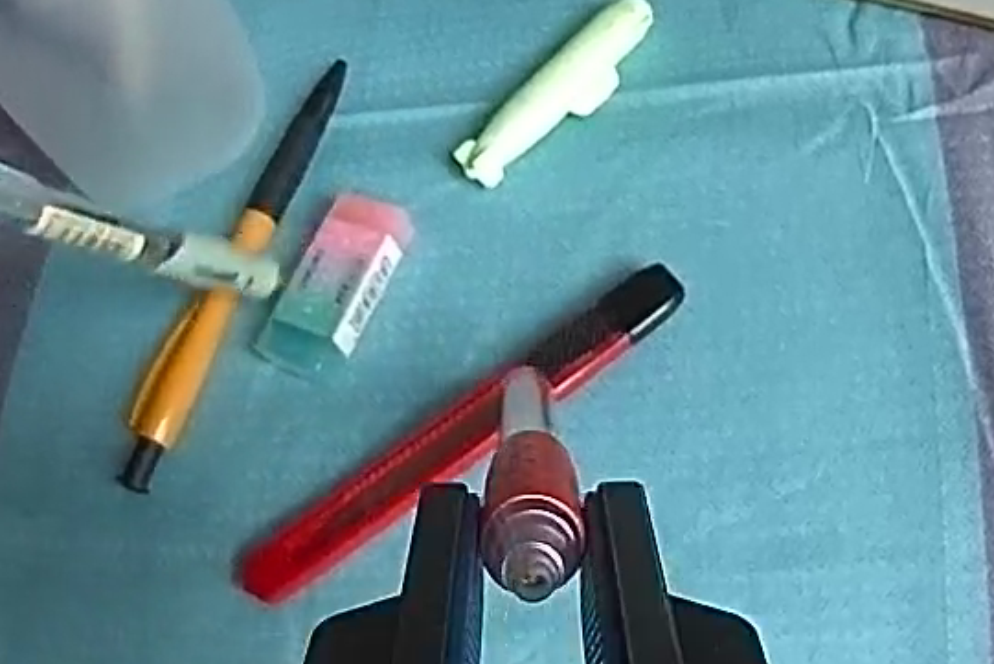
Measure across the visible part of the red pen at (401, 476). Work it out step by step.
Actual size ≈ 12.4 cm
Edge pixels: (245, 589), (679, 279)
Size in the image = sqrt((679 - 245)^2 + (589 - 279)^2) = 533 px
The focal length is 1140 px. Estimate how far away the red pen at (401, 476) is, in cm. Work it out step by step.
Depth = focal length * actual size / size in the image = 1140 * 12.4 / 533 = 26.5 cm
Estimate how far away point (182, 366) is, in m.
0.277
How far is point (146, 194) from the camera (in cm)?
31.5
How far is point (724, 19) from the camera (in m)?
0.308
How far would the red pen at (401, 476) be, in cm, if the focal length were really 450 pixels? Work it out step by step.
Depth = focal length * actual size / size in the image = 450 * 12.4 / 533 = 10.5 cm
